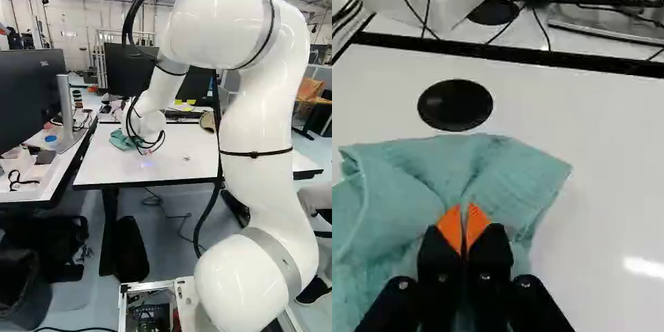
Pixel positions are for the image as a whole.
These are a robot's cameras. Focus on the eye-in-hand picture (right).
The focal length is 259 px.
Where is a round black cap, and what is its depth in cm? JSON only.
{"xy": [455, 104], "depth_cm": 29.8}
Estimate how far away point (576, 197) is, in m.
0.230
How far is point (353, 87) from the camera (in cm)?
32.1
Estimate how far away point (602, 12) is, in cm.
37.4
